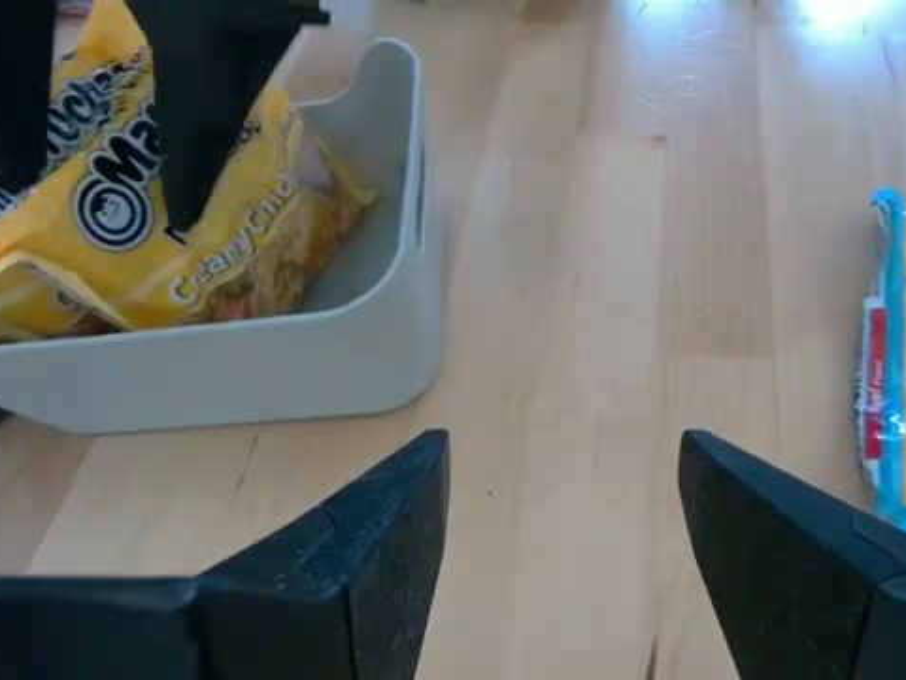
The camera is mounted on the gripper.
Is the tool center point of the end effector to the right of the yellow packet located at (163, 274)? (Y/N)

Y

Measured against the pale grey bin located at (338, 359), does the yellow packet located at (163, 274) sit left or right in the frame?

left

